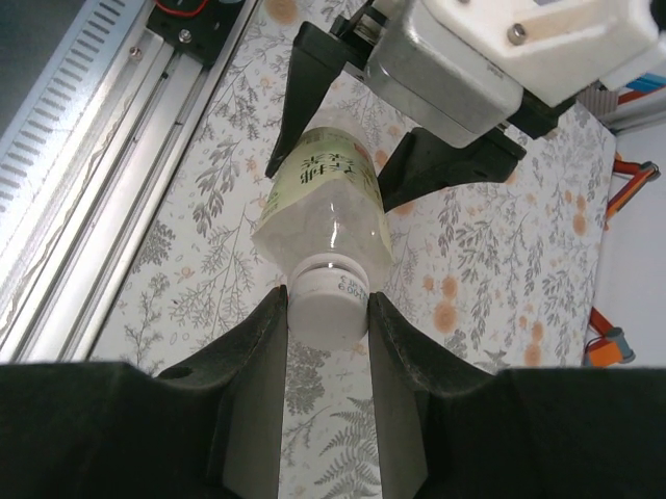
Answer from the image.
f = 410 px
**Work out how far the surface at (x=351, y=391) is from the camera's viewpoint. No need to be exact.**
4 centimeters

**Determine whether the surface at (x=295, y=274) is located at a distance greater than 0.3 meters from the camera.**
nope

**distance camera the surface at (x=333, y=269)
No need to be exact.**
15 centimeters

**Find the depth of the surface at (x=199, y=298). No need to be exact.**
40 centimeters

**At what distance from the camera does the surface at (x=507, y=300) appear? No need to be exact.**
62 centimeters

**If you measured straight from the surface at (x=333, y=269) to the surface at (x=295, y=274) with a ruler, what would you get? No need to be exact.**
2 centimeters

